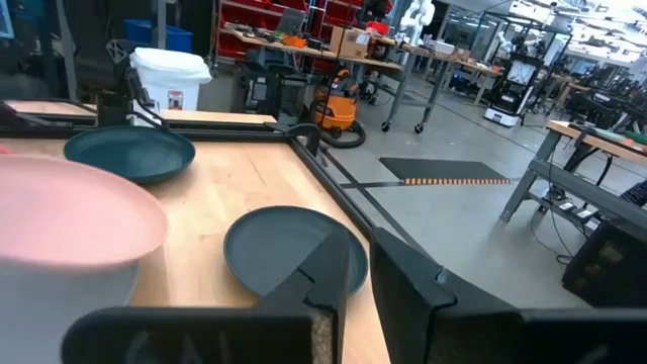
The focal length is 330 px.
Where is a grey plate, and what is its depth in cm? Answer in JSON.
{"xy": [48, 296], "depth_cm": 31.3}
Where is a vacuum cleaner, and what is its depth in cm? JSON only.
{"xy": [334, 106], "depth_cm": 313.1}
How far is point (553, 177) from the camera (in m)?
2.261
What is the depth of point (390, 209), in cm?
228.7
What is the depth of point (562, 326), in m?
0.035
